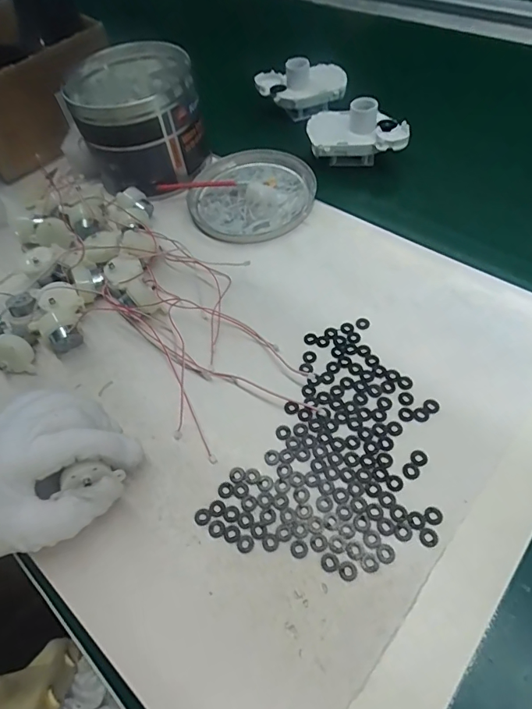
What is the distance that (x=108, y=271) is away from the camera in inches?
15.07

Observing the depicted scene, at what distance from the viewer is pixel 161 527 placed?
28.4 centimetres

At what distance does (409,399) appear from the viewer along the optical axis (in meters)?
0.318

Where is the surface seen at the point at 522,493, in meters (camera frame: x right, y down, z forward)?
(0.160, 0.086, 0.279)

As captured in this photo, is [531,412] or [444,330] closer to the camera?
[531,412]

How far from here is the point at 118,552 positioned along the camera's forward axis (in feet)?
0.920

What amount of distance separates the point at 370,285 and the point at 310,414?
133mm

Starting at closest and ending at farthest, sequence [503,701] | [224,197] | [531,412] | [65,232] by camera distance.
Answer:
[503,701] → [531,412] → [65,232] → [224,197]

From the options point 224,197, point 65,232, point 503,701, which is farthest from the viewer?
point 224,197

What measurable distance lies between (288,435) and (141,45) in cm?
42.8

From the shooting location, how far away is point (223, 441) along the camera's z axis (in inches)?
12.38

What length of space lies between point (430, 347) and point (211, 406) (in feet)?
0.571

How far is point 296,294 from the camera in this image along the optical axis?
1.251 ft

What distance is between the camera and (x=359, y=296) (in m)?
0.372

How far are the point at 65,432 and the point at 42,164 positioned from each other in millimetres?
379

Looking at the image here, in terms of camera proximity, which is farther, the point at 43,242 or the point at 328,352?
the point at 43,242

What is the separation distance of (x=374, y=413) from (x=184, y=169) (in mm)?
329

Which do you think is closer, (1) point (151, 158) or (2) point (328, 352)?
(2) point (328, 352)

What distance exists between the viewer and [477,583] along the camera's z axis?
0.838ft

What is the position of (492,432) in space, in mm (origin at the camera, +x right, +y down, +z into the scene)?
(153, 52, 300)

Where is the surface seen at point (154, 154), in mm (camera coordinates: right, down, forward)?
(-113, -203, 437)

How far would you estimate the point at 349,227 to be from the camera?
41.9cm

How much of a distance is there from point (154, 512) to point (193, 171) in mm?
354
